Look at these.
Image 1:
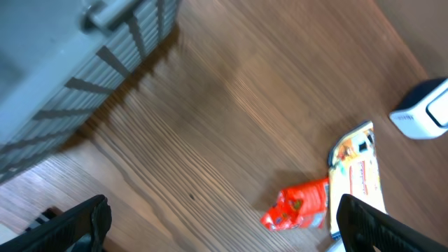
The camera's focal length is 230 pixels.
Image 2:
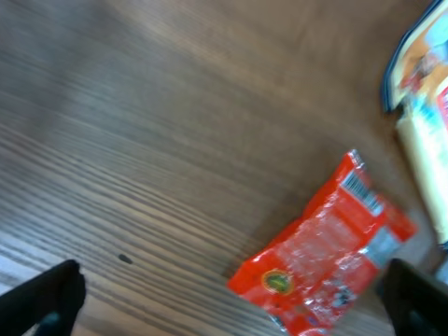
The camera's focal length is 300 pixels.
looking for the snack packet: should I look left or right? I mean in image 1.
right

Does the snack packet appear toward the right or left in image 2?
right

